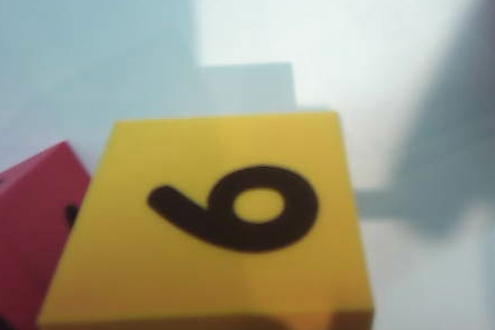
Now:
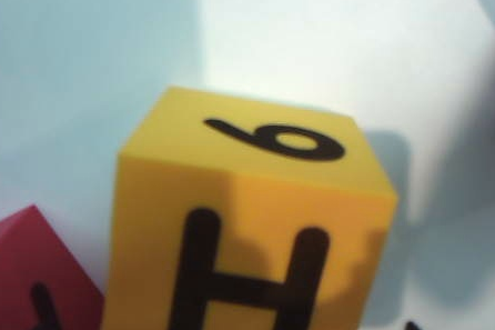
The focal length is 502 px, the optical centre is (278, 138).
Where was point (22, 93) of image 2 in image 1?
[57, 34]
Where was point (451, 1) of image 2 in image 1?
out of view
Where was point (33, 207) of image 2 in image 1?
[63, 144]
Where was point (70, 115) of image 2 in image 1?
[100, 54]
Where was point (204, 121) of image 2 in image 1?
moved
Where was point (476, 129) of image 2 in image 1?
[462, 70]
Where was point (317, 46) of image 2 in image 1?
out of view
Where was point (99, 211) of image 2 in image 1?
hidden
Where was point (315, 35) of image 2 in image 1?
out of view
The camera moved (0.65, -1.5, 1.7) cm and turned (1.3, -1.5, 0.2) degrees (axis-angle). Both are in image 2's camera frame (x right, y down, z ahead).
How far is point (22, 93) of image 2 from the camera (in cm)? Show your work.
Same point in image 1: (57, 34)
Lens distortion: small
Without the rotation = (57, 34) rotated by (-1.3, 1.5, -0.2) degrees = (73, 48)
Parallax in x = 73 - 22 = 51 px
Pixels from centre = 73 - 278 = -205 px
Depth = (focal length * move right - pixels from centre * move ahead) / parallax = (502 * 0.65 - (-205) * 1.7) / 51 = (326.3 - (-348.5)) / 51 = 674.8 / 51 = 13.2 cm
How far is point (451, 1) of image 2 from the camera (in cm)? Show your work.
Same point in image 1: out of view, so can't triangulate
Estimated depth: about 12.8 cm
